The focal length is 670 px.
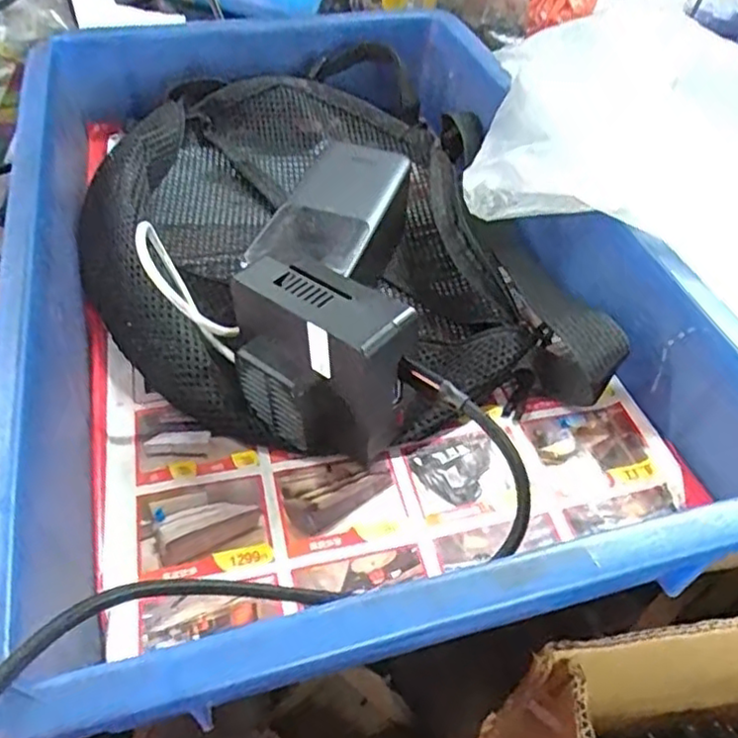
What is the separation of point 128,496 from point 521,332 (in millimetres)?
202

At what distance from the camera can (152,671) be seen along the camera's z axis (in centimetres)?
17.6

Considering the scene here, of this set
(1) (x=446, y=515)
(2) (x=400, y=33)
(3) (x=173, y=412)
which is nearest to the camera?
(1) (x=446, y=515)

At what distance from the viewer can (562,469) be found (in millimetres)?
307

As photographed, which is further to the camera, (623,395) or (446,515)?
(623,395)

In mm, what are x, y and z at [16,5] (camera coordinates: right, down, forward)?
(-292, -301, 551)

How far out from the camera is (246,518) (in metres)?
0.285

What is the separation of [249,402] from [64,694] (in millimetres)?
148

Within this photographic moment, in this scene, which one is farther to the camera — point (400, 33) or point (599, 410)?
point (400, 33)

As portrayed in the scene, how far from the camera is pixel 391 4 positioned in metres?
0.543

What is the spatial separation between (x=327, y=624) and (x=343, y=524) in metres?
0.101

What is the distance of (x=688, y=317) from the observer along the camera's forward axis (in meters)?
0.288

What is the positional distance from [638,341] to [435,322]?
10.7 cm

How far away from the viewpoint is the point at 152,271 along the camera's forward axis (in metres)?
0.297

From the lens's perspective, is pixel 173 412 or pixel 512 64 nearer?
pixel 173 412

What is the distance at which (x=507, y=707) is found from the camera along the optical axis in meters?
0.356

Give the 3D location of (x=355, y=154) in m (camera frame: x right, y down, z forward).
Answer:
(-0.008, -0.131, 0.407)

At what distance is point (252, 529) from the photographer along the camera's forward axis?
282mm

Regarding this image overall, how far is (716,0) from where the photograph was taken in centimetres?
66.9

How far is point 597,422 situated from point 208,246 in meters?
0.249

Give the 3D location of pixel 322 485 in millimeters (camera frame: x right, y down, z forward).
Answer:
(-21, 52, 299)

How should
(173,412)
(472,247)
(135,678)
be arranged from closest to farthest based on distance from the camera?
(135,678) < (173,412) < (472,247)

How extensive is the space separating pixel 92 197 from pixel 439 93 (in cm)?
26.5
